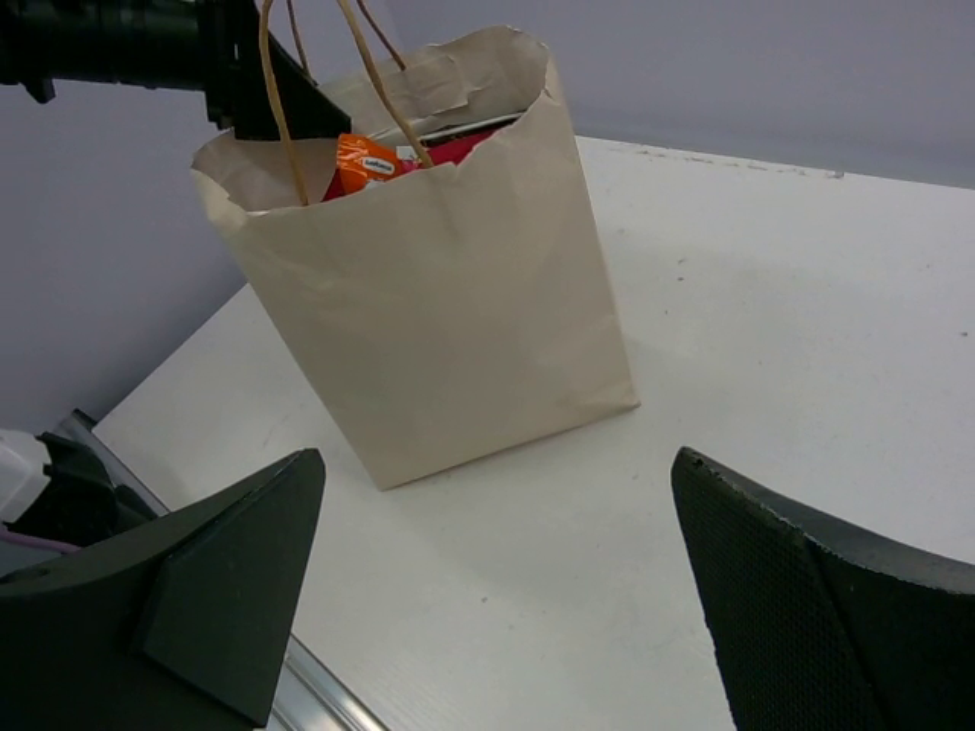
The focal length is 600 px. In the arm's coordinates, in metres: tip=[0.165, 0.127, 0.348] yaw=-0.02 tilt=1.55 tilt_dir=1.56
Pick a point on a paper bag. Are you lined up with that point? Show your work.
Paper bag: pixel (437, 300)
Where the gripper would land if lowered straight down: (650, 702)
Offset right in the picture ≈ -0.083 m
Offset up in the picture ≈ 0.207 m
Picture right, in the arm's axes = (cos(yaw), sin(yaw)) = (cos(-0.02), sin(-0.02)) = (1.000, -0.020)
Picture up, in the arm's axes = (-sin(yaw), cos(yaw)) = (0.020, 1.000)
Move = offset right × picture right + offset up × picture up = -0.083 × (1.000, -0.020) + 0.207 × (0.020, 1.000) = (-0.079, 0.209) m
New position = tip + move = (0.165, 0.127) + (-0.079, 0.209) = (0.086, 0.336) m
Distance to move = √((-0.079)² + 0.209²) = 0.223 m
Lined up (within 0.02 m)? 0.223 ≥ 0.02, so no
